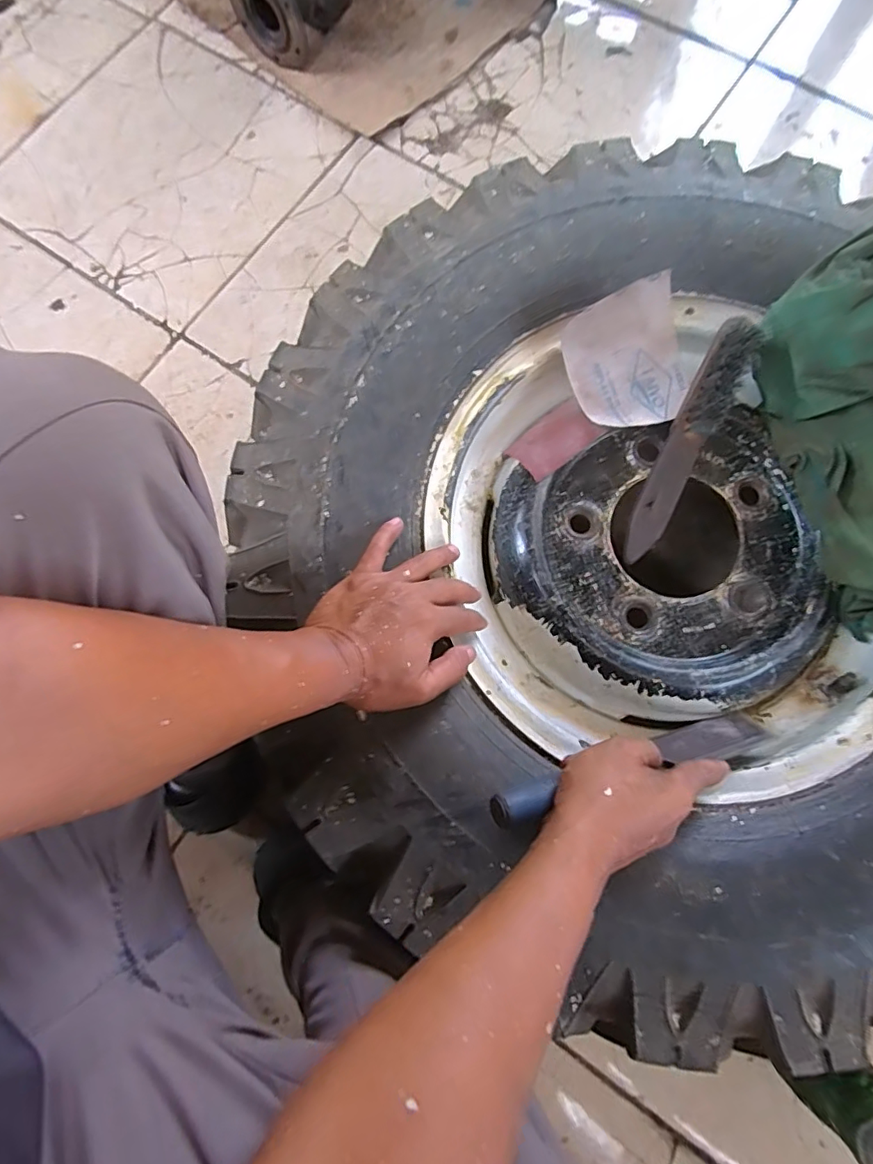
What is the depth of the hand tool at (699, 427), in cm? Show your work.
Edge pixels: (748, 319), (629, 565)
True span across the view ≈ 23.7 cm
Span in pixels = √((748 − 629)² + (565 − 319)²) = 273 px
Focal length ≈ 550 px
Depth = focal length × true span / span in pixels = 550 × 23.7 / 273 = 47.7 cm
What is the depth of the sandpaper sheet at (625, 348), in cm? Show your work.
Edge pixels: (632, 283), (657, 424)
True span across the view ≈ 12.7 cm
Span in pixels = √((657 − 632)² + (424 − 283)²) = 143 px
Depth = focal length × true span / span in pixels = 550 × 12.7 / 143 = 48.8 cm
